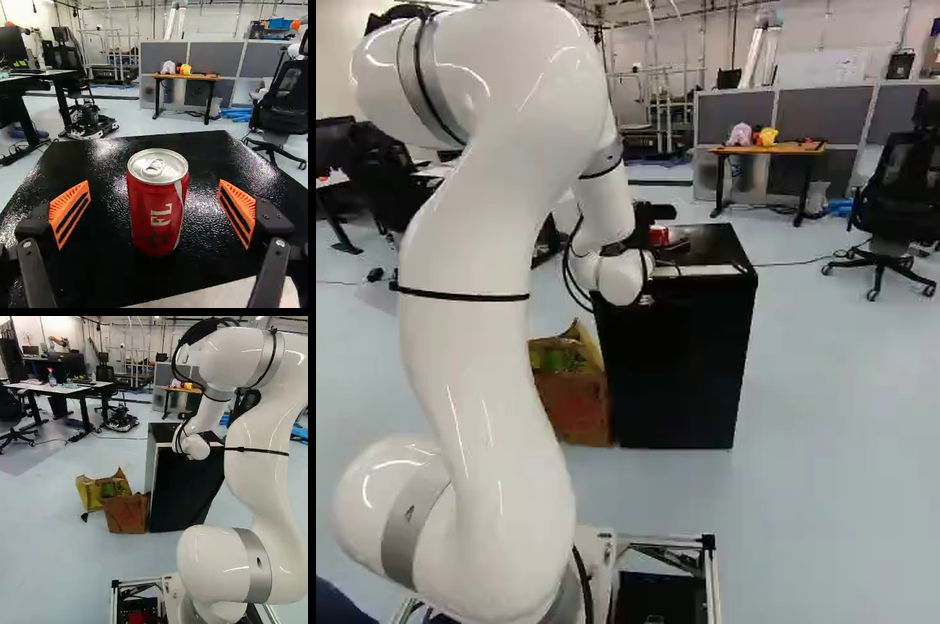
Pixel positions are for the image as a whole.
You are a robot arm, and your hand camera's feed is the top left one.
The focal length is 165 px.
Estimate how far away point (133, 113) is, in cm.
312.6
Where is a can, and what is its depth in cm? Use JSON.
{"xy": [158, 216], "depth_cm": 14.7}
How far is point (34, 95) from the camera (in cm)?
435.4
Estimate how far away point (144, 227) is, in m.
0.159
